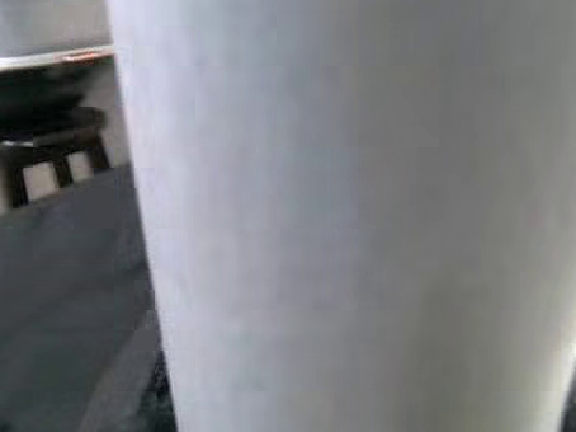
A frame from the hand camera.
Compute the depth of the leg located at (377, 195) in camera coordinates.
4.5 centimetres

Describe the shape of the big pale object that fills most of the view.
Tall and roughly cylindrical, with a slight taper

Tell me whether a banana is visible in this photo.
No, there is no banana visible in the photo.

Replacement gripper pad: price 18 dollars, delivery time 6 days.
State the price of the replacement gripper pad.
The replacement gripper pad costs 18 dollars.

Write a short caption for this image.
Close-up of a pale, smooth surface

